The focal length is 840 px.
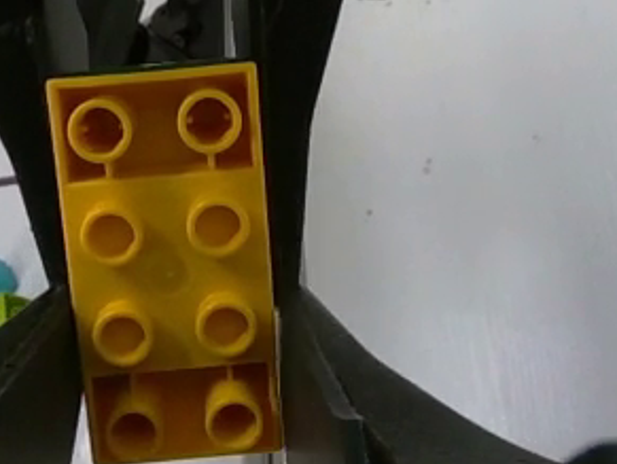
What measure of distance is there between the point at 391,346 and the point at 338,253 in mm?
65

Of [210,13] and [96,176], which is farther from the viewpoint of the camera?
[210,13]

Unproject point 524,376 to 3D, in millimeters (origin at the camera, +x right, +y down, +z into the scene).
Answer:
(93, 63, 380)

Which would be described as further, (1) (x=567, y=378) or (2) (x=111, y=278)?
(1) (x=567, y=378)

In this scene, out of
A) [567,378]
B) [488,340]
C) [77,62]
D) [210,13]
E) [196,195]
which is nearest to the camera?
[196,195]

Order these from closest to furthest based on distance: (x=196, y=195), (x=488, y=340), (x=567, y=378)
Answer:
(x=196, y=195) < (x=567, y=378) < (x=488, y=340)

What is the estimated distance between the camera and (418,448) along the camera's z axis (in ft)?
0.257

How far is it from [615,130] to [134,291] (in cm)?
31.4

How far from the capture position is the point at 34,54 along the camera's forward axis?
126 millimetres

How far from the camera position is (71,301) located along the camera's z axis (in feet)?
0.419

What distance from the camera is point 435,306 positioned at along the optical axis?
41.8cm

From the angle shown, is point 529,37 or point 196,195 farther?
point 529,37

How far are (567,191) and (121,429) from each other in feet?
0.997

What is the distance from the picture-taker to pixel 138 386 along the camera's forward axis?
13.2 centimetres

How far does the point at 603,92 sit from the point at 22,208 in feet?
1.597

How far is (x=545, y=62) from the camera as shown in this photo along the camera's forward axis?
0.422 meters

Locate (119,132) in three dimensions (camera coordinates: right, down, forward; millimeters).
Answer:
(-29, -15, 124)

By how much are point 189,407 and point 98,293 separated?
2.4 cm

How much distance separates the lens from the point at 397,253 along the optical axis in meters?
0.442

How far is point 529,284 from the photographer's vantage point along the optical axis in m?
0.392

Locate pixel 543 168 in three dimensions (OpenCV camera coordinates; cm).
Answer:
(10.9, -3.0, 40.4)

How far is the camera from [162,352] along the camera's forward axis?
129 mm
